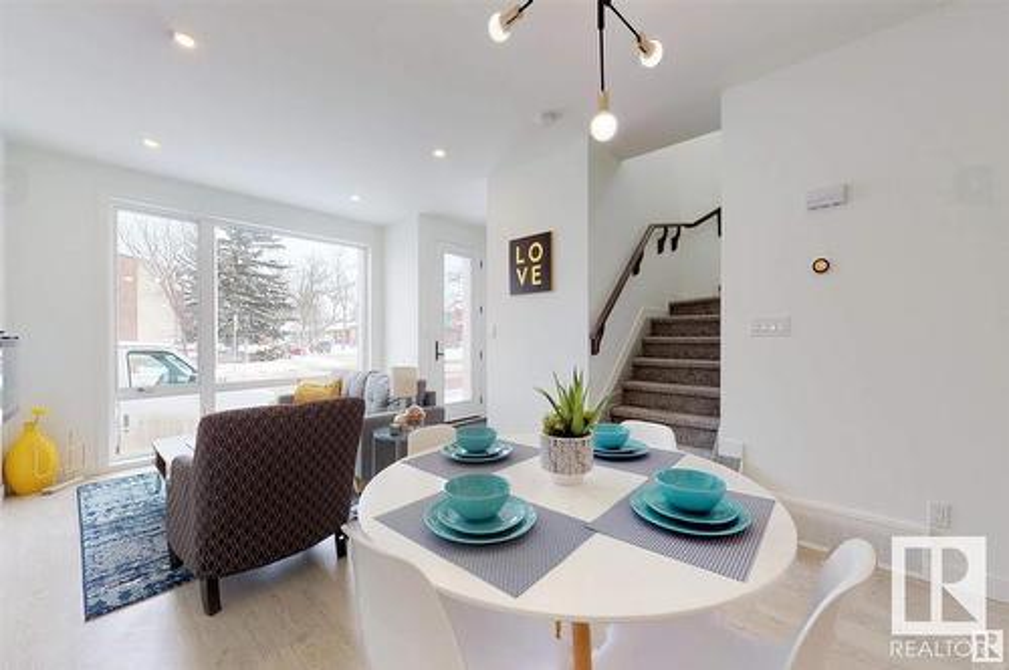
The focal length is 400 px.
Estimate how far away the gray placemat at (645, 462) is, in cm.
140.5
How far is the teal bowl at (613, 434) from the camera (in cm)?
150.1
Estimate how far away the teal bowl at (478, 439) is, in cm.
144.8
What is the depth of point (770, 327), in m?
2.40
